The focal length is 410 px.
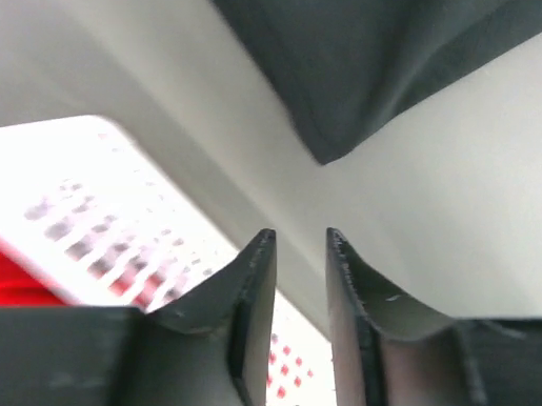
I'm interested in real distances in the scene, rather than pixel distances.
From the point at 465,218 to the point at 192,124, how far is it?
0.151m

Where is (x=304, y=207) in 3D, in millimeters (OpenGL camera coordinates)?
(19, -2, -228)

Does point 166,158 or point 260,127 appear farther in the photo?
point 166,158

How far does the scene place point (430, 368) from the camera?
3.8 cm

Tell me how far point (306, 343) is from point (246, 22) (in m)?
0.200

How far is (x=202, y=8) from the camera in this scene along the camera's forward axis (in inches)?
7.28

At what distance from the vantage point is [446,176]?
193 mm

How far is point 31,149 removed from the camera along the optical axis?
0.628 feet

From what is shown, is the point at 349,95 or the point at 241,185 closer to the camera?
the point at 349,95

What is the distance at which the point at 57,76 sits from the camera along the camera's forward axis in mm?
231

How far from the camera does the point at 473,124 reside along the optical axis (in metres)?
0.176

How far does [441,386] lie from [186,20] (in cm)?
19.3

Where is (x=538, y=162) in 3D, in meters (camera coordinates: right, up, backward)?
(0.120, 0.018, -0.176)

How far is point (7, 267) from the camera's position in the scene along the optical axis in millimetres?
260

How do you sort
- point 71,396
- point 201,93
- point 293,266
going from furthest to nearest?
1. point 293,266
2. point 201,93
3. point 71,396

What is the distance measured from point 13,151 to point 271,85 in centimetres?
11.8

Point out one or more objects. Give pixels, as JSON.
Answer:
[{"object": "white wire basket", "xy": [81, 197]}]

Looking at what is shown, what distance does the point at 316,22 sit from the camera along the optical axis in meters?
0.170
